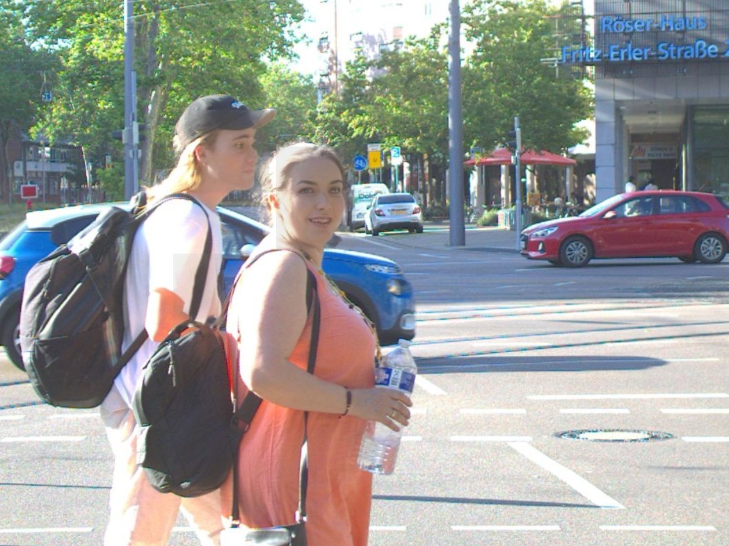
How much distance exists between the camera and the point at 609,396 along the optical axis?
58.8 ft

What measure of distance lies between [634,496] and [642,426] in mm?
3513

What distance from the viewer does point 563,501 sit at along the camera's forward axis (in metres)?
11.9

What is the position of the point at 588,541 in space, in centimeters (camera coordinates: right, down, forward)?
(99, 118, 1057)

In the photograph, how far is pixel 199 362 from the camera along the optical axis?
5.50 meters

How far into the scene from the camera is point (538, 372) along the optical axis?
1991cm

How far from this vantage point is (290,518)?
5.30 m

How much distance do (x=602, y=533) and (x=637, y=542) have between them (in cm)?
35

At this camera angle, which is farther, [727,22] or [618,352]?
[727,22]

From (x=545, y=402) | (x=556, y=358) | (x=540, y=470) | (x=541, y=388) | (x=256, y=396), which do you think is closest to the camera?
(x=256, y=396)

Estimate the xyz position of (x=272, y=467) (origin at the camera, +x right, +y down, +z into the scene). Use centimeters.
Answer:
(-21, 43, 534)

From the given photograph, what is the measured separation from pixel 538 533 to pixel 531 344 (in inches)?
523

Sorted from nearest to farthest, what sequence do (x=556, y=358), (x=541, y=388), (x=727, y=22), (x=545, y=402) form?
1. (x=545, y=402)
2. (x=541, y=388)
3. (x=556, y=358)
4. (x=727, y=22)

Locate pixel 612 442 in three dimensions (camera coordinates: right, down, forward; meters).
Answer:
(1.56, 1.06, 15.02)

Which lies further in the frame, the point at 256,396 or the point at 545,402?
the point at 545,402

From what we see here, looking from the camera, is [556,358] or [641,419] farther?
[556,358]

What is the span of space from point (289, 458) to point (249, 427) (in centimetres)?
12

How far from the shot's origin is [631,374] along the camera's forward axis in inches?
773

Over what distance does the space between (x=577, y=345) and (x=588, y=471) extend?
1067 cm

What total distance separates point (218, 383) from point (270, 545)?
15.3 inches

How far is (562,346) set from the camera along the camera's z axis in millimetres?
23745

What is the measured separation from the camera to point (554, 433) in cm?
1541

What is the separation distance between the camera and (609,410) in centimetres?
1676
